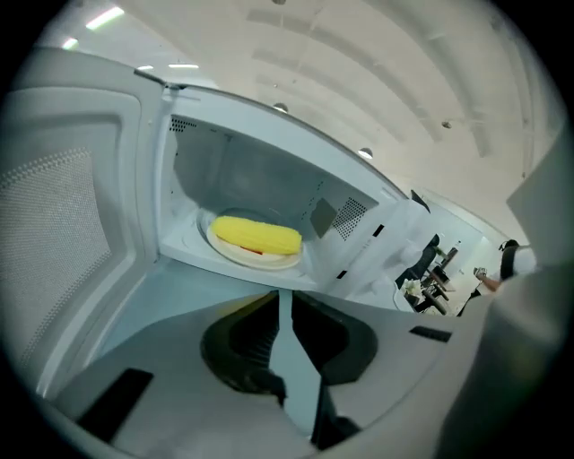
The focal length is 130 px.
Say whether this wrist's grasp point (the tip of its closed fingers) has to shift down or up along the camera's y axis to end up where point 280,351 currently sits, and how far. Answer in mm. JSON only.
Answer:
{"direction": "down", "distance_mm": 125}

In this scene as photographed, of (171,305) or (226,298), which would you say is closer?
(171,305)

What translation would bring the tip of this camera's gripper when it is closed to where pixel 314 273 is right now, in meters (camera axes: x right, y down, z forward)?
(0.047, 0.036, 0.144)

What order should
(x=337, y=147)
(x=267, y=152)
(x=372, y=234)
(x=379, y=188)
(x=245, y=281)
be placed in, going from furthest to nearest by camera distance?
(x=267, y=152) > (x=245, y=281) > (x=372, y=234) > (x=379, y=188) > (x=337, y=147)

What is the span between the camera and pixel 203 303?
0.553 ft

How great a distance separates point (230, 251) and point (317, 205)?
241 millimetres

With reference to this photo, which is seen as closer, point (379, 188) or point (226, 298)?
point (379, 188)

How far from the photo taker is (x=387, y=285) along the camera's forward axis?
0.655ft

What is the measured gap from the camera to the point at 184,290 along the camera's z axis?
168mm

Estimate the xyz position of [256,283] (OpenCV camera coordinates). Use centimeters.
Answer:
(-5.5, 10.6, 24.2)

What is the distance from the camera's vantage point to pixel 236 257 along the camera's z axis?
0.210m

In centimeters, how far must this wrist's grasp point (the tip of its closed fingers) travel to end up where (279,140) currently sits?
14.1

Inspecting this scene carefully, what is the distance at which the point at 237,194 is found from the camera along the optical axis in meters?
0.368

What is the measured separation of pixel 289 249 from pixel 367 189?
153mm

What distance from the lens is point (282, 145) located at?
123mm

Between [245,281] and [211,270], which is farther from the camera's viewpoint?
[245,281]

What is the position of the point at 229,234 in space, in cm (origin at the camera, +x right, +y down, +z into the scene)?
(-9.1, 1.0, 20.6)

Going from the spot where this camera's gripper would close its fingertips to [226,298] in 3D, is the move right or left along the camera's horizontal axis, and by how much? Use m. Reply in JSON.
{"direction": "left", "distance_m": 0.104}

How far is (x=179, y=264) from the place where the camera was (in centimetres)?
19.8

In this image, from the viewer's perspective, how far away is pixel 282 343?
16.6 cm

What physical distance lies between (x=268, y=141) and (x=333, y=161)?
0.233ft

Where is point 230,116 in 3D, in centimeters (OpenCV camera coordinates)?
(-5.3, -10.7, 10.3)

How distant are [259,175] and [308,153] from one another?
26.5 cm

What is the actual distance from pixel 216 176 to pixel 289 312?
367 millimetres

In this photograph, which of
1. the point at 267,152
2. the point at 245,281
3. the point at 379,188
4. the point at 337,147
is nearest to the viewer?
the point at 337,147

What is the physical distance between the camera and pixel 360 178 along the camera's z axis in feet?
0.474

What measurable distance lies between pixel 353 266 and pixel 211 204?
332 mm
